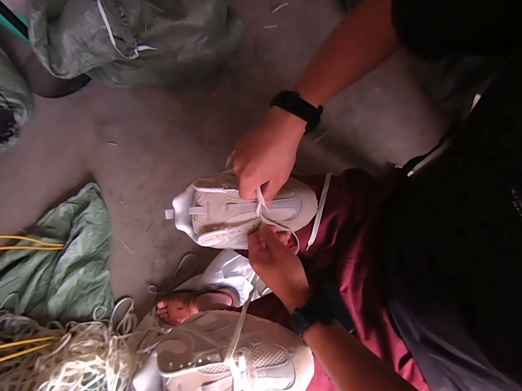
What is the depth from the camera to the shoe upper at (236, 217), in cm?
40.5
